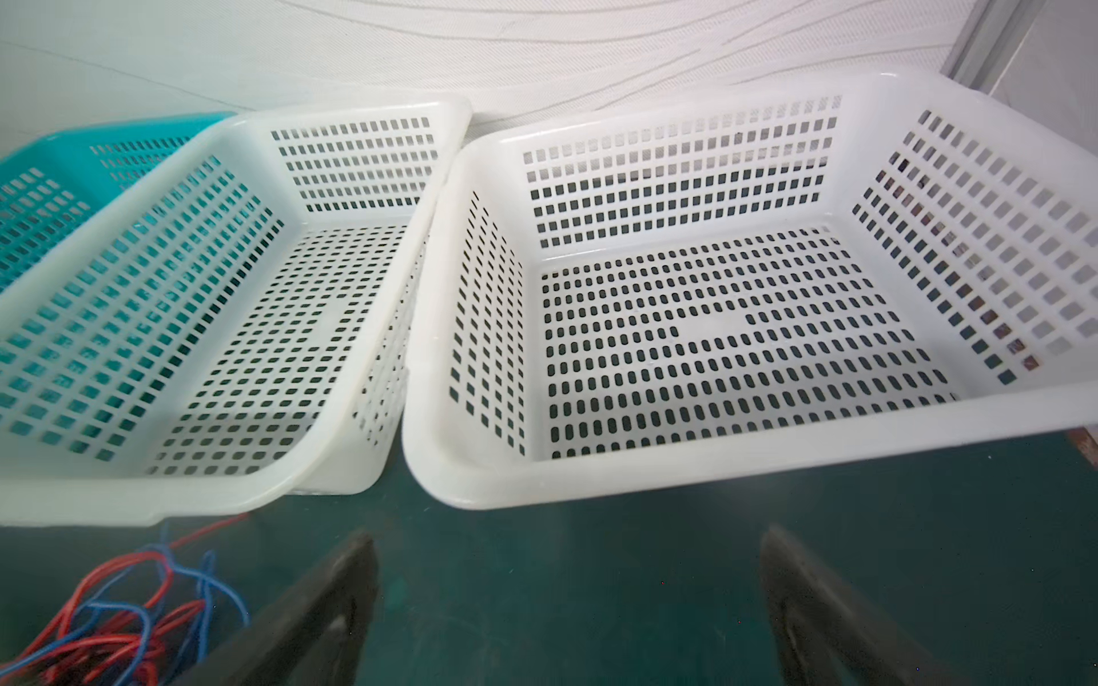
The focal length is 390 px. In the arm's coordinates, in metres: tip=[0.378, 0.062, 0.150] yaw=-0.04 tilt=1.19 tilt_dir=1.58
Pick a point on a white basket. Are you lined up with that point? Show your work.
White basket: pixel (836, 255)
Where the gripper would land, going straight down: (596, 621)
Gap right in the image ≈ 0.207 m
Gap up in the image ≈ 0.221 m
Image right, in the arm's axes = (cos(yaw), sin(yaw)) = (cos(-0.04), sin(-0.04)) = (0.999, -0.040)
Image up, in the arm's axes = (-sin(yaw), cos(yaw)) = (0.040, 0.999)
Move = gap right * image right + gap up * image up = 0.207 * (0.999, -0.040) + 0.221 * (0.040, 0.999) = (0.216, 0.212) m
Goal = tip + move = (0.378, 0.062) + (0.216, 0.212) = (0.594, 0.274) m
Distance to move = sqrt(0.216^2 + 0.212^2) = 0.303 m
Lined up (within 0.02 m)? 0.303 >= 0.02, so no
